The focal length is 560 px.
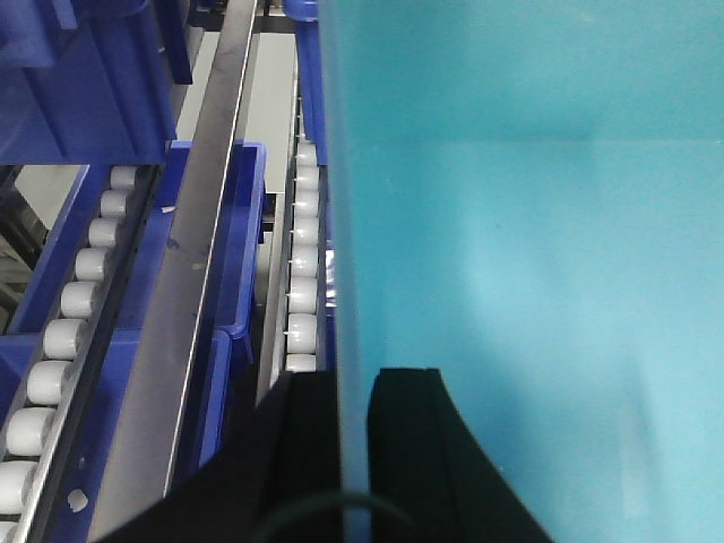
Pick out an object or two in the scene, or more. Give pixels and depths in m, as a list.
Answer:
- white roller track (300,283): 0.502 m
- blue rectangular plastic bin (533,283): 0.213 m

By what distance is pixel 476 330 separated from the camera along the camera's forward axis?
0.710ft

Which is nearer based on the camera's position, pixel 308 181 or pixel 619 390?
pixel 619 390

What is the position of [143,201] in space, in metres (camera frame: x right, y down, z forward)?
(-0.208, -0.046, 0.568)

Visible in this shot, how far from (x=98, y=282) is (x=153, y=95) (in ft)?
0.577

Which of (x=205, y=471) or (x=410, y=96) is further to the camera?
(x=410, y=96)

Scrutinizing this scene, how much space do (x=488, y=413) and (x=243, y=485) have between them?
0.509 ft

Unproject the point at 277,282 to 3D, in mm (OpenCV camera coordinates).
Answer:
(-65, 33, 513)

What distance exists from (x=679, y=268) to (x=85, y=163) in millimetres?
522

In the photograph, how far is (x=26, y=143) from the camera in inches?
20.71

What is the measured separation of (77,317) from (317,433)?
16.75 inches

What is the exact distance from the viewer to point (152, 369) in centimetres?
35.6

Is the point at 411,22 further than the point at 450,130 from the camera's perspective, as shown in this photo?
No

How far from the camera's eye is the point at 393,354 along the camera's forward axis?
0.219 meters

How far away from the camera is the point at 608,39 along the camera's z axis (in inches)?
8.17

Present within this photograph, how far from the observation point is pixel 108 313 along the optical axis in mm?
471

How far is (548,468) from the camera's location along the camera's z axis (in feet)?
0.675

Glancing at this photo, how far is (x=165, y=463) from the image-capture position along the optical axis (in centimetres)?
31.8
